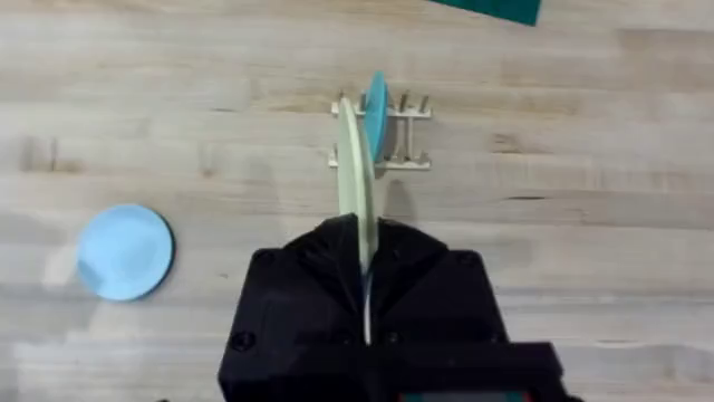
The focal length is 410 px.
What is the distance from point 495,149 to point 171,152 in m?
0.418

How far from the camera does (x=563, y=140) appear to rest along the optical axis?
52.9cm

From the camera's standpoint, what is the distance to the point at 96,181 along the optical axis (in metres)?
0.518

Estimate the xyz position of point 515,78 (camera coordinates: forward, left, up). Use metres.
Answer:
(0.543, -0.205, 0.155)

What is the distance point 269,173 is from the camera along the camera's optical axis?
0.520 m

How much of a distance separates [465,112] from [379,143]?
17.2 centimetres

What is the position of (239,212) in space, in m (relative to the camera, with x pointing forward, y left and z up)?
(0.512, 0.154, -0.022)

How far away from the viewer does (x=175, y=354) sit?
0.484 metres

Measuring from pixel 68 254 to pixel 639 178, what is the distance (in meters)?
0.724

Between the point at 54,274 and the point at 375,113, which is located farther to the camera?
the point at 54,274

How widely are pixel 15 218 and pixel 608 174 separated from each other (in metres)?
0.752

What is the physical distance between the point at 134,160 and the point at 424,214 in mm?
376

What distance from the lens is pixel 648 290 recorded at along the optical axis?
0.499 meters

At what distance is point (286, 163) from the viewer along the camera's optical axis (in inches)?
20.58

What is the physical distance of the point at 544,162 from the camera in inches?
20.65

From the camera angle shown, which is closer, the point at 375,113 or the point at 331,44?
the point at 375,113

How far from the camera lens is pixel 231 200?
514 millimetres

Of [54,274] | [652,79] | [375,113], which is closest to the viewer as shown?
[375,113]

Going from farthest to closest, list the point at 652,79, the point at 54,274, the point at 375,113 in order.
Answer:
the point at 652,79
the point at 54,274
the point at 375,113

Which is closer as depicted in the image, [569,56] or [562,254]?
[562,254]

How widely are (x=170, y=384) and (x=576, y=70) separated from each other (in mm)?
647

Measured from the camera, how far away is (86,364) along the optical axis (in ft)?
1.582

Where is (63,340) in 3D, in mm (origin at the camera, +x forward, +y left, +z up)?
(487, 357, -173)
